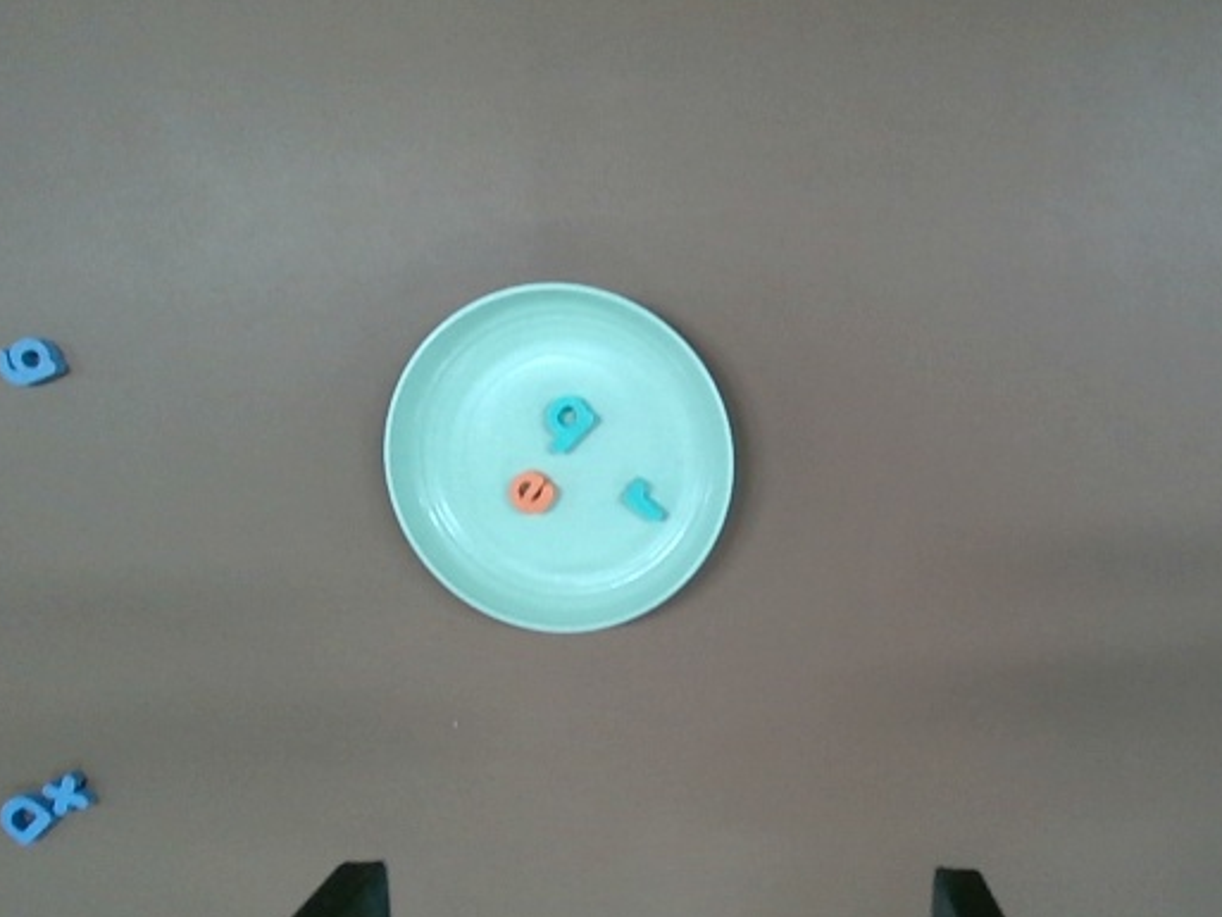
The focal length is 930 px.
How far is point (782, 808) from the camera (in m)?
0.594
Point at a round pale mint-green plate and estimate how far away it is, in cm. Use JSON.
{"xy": [589, 563], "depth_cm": 55.6}
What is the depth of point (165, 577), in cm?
57.2
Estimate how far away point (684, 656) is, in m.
0.572
